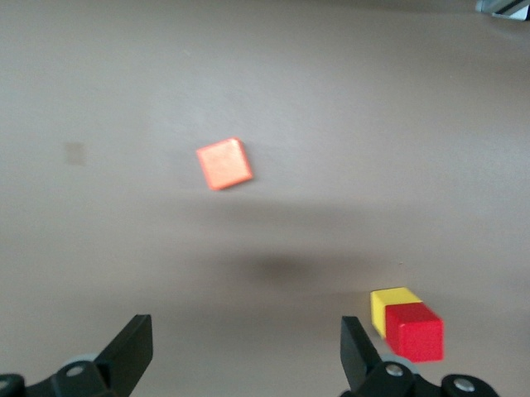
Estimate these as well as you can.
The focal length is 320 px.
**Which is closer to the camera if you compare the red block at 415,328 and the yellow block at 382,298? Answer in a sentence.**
It's the red block.

